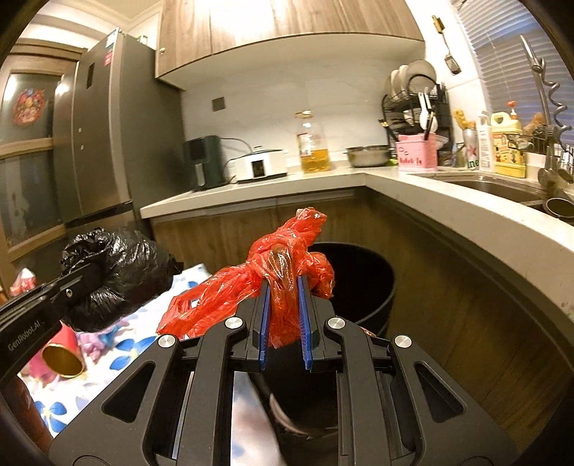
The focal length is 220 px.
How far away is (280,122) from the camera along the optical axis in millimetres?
1227

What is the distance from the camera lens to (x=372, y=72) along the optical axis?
1.060 meters

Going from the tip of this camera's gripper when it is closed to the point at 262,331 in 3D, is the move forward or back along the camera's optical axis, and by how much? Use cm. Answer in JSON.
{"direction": "back", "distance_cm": 5.5}

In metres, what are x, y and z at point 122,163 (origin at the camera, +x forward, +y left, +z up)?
(0.738, 0.711, 0.284)

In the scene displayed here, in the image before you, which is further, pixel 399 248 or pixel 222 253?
pixel 222 253

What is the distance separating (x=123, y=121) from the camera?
702 millimetres

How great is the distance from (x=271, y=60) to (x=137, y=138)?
2.893ft

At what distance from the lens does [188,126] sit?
4.155 ft

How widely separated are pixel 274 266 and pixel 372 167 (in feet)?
3.537

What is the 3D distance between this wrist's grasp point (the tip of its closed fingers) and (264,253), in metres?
0.025

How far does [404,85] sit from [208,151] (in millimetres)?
1097

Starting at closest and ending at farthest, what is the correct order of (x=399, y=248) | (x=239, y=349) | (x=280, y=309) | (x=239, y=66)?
(x=239, y=349) < (x=280, y=309) < (x=399, y=248) < (x=239, y=66)

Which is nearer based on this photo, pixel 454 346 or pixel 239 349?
pixel 239 349

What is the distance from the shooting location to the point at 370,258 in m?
0.315

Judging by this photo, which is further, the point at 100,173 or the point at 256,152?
the point at 256,152

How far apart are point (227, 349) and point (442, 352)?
42.7cm

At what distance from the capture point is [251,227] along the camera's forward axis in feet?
2.789

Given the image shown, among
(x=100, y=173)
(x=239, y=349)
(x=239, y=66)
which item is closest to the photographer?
(x=239, y=349)

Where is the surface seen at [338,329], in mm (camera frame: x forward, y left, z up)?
(72, -20, -37)

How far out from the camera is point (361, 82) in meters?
1.097

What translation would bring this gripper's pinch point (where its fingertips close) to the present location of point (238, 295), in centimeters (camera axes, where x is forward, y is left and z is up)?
(-1.2, 2.7, -0.2)

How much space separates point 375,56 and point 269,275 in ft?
5.064

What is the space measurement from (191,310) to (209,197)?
76.6 cm

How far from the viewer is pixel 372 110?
3.765 ft

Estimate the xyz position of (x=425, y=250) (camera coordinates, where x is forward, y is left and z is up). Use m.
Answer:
(0.382, -0.292, -0.047)

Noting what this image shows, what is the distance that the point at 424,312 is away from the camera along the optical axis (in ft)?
1.250

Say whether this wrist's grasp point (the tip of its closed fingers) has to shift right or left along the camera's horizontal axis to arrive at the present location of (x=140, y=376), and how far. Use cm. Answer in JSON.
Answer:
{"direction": "left", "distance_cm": 4.6}
